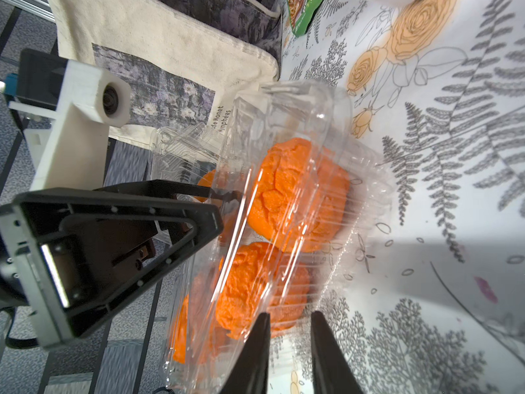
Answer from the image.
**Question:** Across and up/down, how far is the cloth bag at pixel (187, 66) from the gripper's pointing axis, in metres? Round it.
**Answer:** Aligning the claw with the cloth bag at pixel (187, 66) in the gripper's frame takes 0.16 metres to the left and 0.11 metres up.

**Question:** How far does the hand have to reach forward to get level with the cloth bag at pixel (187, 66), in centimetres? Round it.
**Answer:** The cloth bag at pixel (187, 66) is 33 centimetres ahead.

